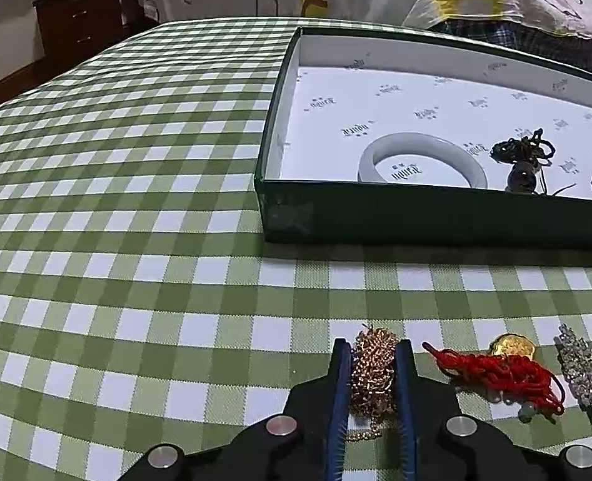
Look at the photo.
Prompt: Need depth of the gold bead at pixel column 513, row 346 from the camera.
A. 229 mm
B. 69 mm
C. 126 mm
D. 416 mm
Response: C

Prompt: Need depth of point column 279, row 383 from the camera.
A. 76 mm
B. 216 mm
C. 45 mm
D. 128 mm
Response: D

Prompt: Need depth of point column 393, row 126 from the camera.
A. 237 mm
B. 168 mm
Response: A

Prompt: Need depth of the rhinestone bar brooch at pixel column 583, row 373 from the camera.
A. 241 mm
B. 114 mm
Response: B

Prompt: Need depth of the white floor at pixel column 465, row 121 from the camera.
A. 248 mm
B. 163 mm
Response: A

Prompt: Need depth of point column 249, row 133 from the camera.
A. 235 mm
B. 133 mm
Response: A

